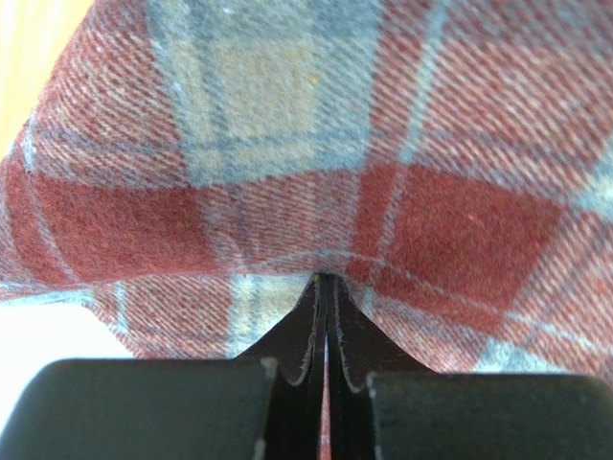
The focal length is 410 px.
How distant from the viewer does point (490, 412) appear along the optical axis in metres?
0.03

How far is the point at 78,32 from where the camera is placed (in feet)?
0.28

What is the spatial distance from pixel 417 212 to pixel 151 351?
0.383 ft

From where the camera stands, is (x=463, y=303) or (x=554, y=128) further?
(x=463, y=303)

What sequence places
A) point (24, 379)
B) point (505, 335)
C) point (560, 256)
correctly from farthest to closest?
point (24, 379), point (505, 335), point (560, 256)

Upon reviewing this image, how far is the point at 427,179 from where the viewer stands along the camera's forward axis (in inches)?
3.90

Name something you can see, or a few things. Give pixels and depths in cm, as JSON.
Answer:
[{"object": "cloth", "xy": [454, 192], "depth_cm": 9.9}]

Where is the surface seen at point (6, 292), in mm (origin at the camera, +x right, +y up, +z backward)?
(-89, -19, -127)

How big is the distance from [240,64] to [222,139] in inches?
0.70

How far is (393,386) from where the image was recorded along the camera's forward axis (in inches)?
1.27

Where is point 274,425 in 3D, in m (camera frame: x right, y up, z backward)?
(-0.003, -0.018, -0.038)

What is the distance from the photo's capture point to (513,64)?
0.246 ft

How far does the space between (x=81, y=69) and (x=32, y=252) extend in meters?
0.06

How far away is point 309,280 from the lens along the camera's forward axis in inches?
5.52

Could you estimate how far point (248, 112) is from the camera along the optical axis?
0.289ft

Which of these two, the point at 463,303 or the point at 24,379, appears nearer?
the point at 463,303

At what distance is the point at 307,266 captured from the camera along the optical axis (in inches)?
5.32

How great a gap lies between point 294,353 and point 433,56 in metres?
0.06
